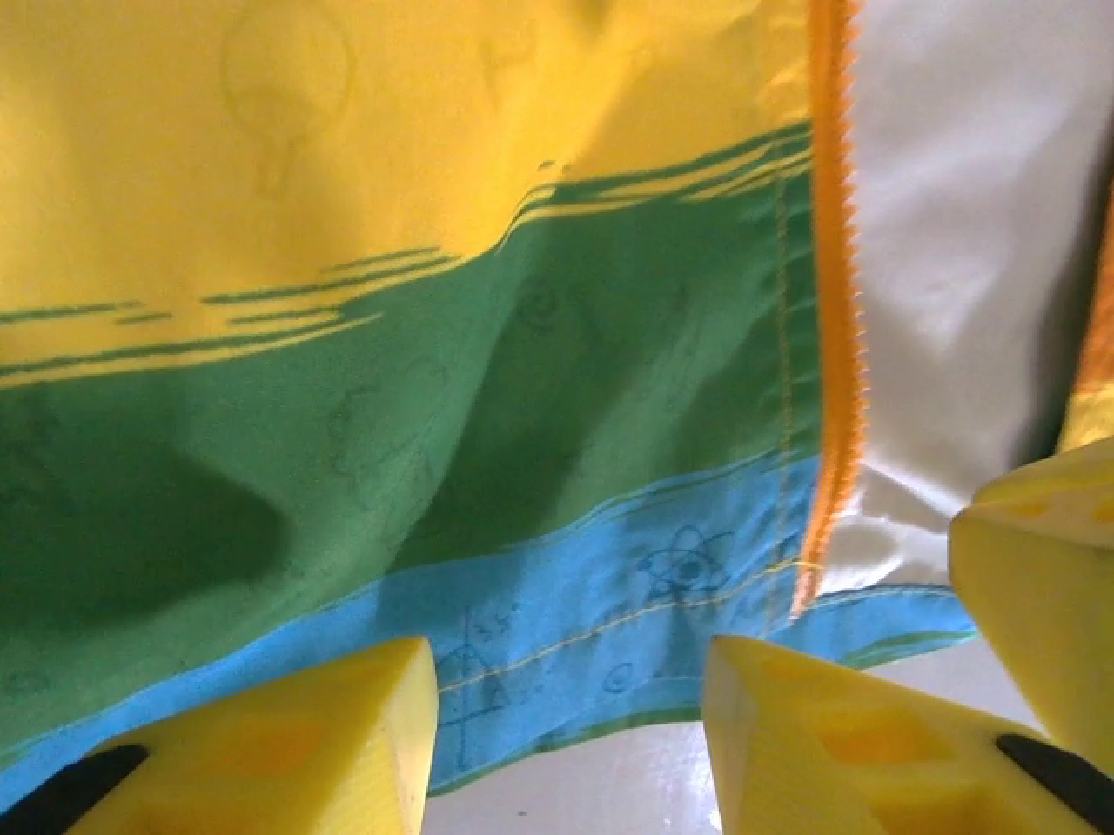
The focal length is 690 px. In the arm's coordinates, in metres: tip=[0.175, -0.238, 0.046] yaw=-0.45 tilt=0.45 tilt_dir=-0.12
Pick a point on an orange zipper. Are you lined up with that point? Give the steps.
Orange zipper: pixel (839, 313)
Where the gripper would land: (511, 589)
Error right in the picture ≈ 0.064 m
Error up in the picture ≈ 0.041 m
Picture right, in the arm's axes = (cos(yaw), sin(yaw)) = (cos(-0.45), sin(-0.45)) = (0.900, -0.435)
Picture up, in the arm's axes = (-sin(yaw), cos(yaw)) = (0.435, 0.900)
Move = error right · picture right + error up · picture up = 0.064 · (0.900, -0.435) + 0.041 · (0.435, 0.900) = (0.075, 0.009) m
New position = tip + move = (0.175, -0.238) + (0.075, 0.009) = (0.250, -0.229) m
Length of the move = √(0.075² + 0.009²) = 0.076 m
Lined up (within 0.02 m)? 0.076 ≥ 0.02, so no
